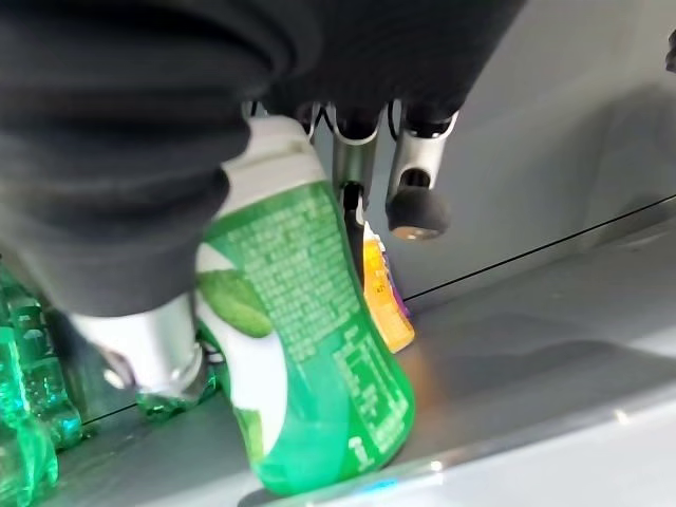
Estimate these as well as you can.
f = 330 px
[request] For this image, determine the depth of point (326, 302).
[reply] Close to 8 centimeters.
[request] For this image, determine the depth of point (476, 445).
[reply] Close to 7 centimeters.
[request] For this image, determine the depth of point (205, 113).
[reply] Close to 5 centimeters.
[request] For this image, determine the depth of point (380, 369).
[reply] Close to 8 centimeters.
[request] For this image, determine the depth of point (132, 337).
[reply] Close to 7 centimeters.
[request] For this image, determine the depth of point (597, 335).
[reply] Close to 11 centimeters.
